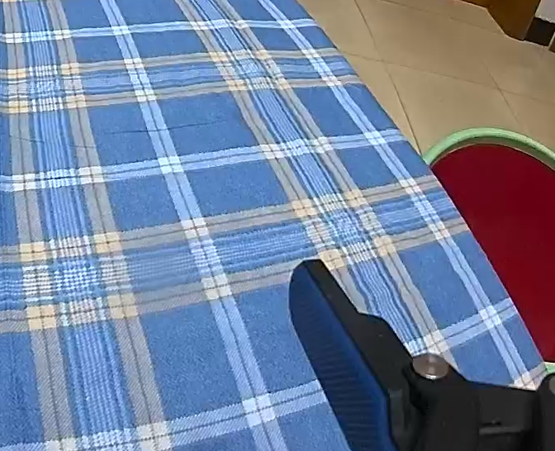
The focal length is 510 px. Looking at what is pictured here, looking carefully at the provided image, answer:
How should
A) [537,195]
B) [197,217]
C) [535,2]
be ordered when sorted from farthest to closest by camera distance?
[535,2], [537,195], [197,217]

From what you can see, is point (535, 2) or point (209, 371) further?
point (535, 2)

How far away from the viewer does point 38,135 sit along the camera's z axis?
277 millimetres

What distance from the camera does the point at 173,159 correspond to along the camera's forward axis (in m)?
0.295

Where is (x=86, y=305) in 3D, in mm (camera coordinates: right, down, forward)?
(-87, 39, 224)

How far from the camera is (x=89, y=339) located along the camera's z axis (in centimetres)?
21.5

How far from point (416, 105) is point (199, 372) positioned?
54.52 inches

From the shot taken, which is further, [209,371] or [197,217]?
[197,217]

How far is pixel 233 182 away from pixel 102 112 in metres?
0.096

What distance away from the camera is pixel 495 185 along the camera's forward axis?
18.99 inches

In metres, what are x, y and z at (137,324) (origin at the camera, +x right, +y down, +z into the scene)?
(-0.062, 0.047, 0.227)

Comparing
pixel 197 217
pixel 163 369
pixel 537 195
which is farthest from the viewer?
pixel 537 195

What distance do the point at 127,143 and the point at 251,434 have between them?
0.184m

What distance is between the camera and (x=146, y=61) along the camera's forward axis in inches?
13.73

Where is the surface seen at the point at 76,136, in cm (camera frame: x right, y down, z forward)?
(-12.0, -5.3, 28.5)

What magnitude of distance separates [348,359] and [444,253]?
23.4 cm

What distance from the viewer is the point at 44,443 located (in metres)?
0.180

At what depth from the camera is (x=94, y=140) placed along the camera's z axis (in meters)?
0.287

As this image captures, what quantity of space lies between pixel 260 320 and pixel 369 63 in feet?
4.728

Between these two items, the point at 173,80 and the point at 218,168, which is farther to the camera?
the point at 173,80

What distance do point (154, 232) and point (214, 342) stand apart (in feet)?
0.224

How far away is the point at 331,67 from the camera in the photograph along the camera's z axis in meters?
0.407

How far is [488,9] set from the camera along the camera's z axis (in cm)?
222.3
